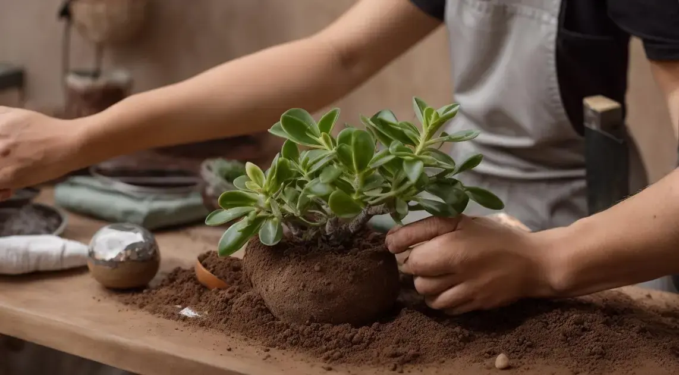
1. Does the silver metallic ball at (123, 256) stretch wider than 0.4 feet?
(A) Yes
(B) No
B
2. depth check: the soil root ball at (324, 280) vs the small pot at (213, 186), which is farther
(A) the soil root ball
(B) the small pot
B
3. how far between the silver metallic ball at (123, 256) and the small pot at (213, 186)
(A) 1.7 feet
(B) 0.5 feet
(C) 3.1 feet
(D) 0.9 feet
D
4. Next, the distance between the green cloth at (128, 205) and the soil root ball at (324, 280).
(A) 0.9 feet
(B) 1.5 feet
B
5. Need the soil root ball at (324, 280)'s length.
0.5 feet
6. Which lies at a shorter distance from the camera: the silver metallic ball at (123, 256) or the green cloth at (128, 205)?
(A) the green cloth
(B) the silver metallic ball
B
